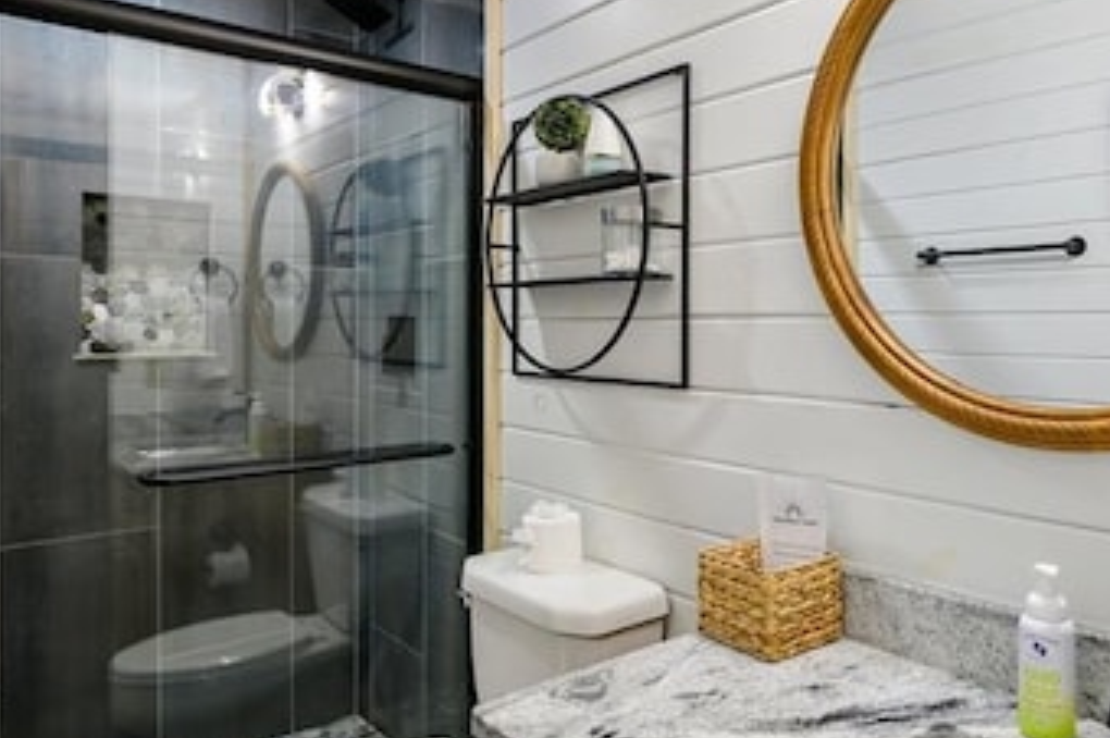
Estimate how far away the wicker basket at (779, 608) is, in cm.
117.6
